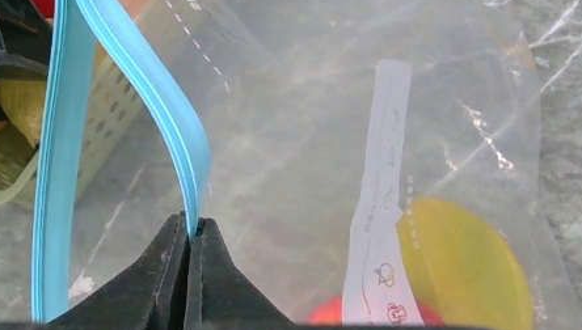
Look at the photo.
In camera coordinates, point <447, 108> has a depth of 15 inches.
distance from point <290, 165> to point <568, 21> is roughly 8 inches
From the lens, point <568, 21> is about 15 inches away.
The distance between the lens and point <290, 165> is 14 inches.
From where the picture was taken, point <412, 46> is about 15 inches away.
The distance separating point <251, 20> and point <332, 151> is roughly 4 inches.
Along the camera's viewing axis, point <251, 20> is 16 inches out.
